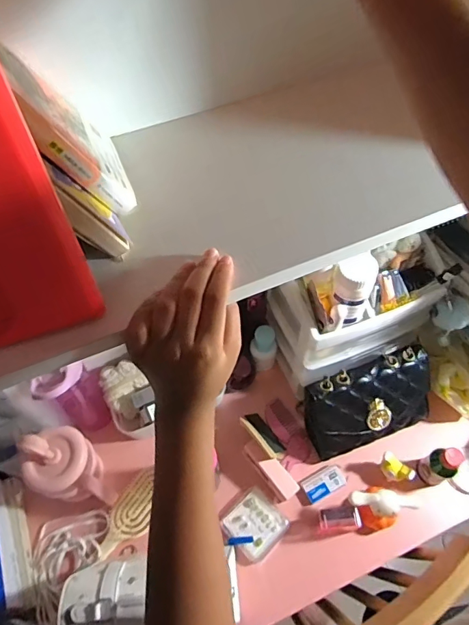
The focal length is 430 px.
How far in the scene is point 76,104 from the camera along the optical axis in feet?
1.295

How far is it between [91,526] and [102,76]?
0.636 m

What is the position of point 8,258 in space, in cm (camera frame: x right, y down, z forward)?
(-13.2, -3.1, 25.5)

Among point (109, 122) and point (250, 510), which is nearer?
point (109, 122)

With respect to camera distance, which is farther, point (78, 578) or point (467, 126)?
point (78, 578)

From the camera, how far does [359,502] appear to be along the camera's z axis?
0.638 m

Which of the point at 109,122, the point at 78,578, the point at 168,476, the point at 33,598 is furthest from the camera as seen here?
the point at 33,598

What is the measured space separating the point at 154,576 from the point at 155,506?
49 millimetres

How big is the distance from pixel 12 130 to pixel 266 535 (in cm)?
65.2

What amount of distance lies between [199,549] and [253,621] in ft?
1.602

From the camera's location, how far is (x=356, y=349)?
0.686 m

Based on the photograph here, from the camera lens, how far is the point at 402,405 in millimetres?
710

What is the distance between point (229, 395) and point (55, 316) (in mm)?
533

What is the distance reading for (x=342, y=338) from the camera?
2.060 ft

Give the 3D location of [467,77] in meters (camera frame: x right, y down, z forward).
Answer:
(0.133, -0.133, 0.247)

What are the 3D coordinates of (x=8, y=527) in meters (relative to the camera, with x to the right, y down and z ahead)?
(-0.338, 0.321, 0.649)

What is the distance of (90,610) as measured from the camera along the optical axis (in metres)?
0.476

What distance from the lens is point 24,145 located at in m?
0.220

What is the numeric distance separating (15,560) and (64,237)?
0.588 m

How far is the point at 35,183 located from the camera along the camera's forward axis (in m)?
0.233

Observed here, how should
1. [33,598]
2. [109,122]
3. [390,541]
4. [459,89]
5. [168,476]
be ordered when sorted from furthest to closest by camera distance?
[390,541] → [33,598] → [109,122] → [168,476] → [459,89]

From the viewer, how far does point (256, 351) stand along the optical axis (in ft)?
2.532
